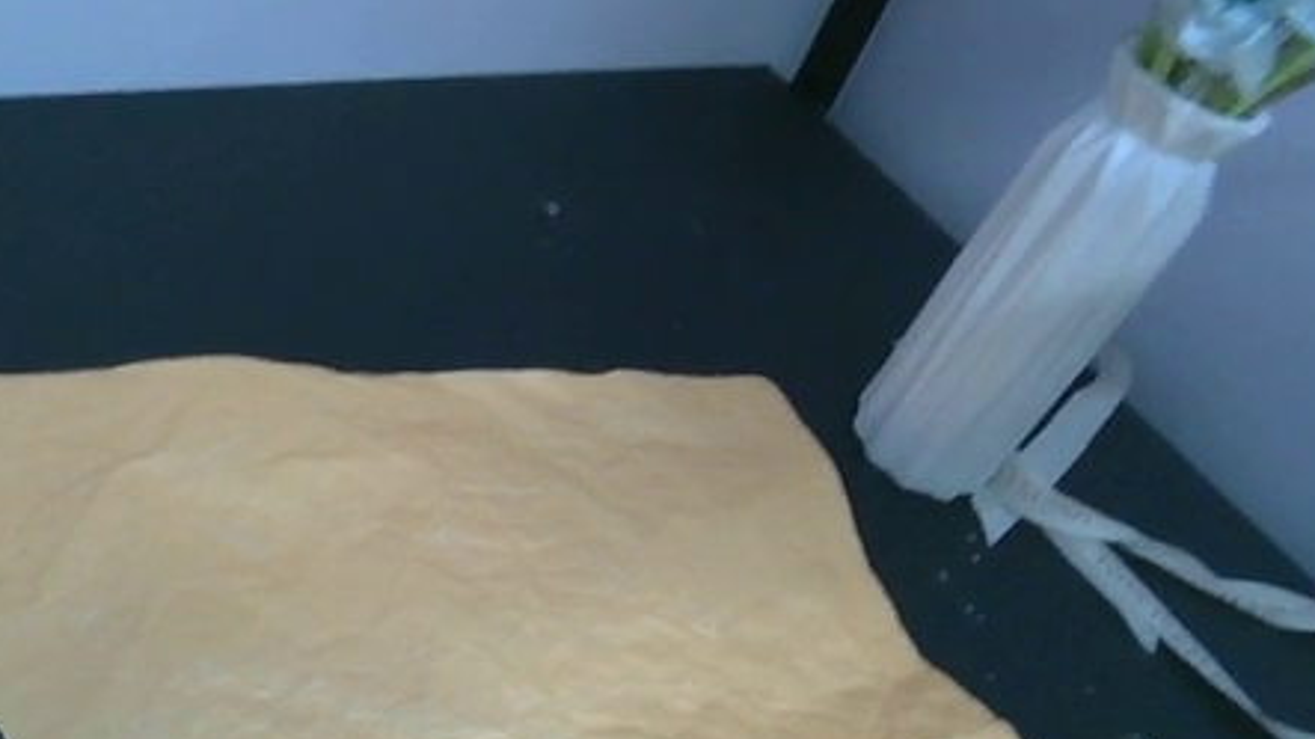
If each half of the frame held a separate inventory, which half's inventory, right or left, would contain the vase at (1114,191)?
right

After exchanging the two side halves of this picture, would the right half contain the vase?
no

